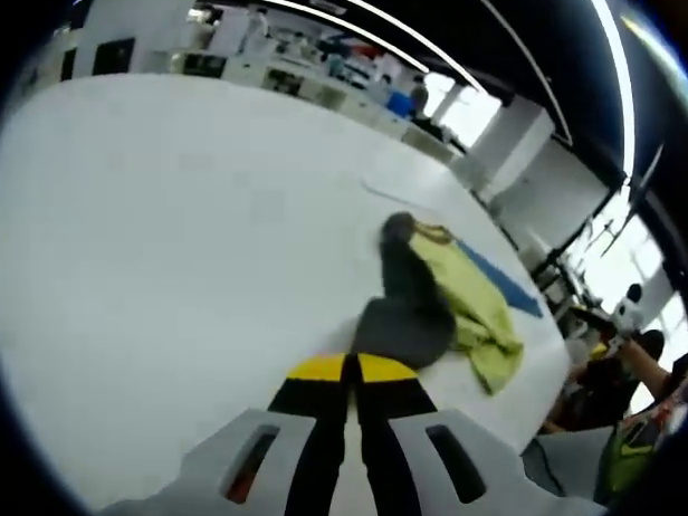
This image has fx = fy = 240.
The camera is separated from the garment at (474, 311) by 312 mm.
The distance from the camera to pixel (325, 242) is 312 mm.
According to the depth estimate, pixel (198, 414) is 122 mm from the camera.
